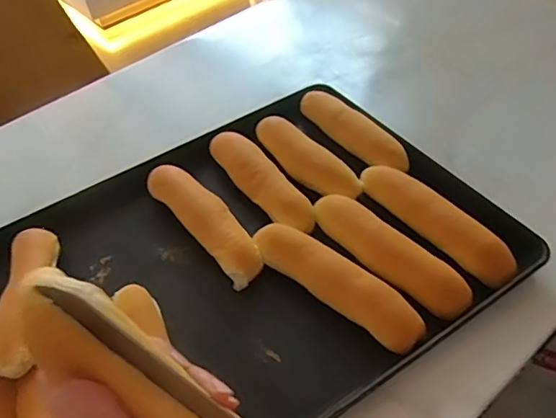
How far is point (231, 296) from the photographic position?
0.519 m

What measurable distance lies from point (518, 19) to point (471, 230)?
0.753m

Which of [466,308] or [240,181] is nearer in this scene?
[466,308]

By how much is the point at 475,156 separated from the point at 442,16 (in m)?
0.347

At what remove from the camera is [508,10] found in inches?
42.05

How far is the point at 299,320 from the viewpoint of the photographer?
493 millimetres

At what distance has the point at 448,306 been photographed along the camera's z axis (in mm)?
481

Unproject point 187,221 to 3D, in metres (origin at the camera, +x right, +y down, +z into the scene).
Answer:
(-0.099, 0.014, 0.559)

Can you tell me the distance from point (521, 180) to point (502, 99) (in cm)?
19.6

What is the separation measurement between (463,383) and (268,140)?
0.352 meters

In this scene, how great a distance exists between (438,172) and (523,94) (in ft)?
2.225

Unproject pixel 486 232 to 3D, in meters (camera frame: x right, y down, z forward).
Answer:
(0.207, 0.023, 0.505)

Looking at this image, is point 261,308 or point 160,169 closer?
point 261,308

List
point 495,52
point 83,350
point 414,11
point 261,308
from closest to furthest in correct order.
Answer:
point 83,350, point 261,308, point 495,52, point 414,11

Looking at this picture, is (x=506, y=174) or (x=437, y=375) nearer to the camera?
(x=437, y=375)

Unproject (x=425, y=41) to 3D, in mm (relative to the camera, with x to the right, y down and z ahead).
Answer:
(365, -415, 1262)

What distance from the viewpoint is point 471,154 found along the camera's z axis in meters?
1.293

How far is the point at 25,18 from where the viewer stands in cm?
93.3

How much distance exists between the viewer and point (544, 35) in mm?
1017

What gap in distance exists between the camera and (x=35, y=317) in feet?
0.739

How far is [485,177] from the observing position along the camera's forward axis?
1.276 metres

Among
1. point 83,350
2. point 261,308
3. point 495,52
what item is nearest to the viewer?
point 83,350

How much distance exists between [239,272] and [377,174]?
7.53 inches
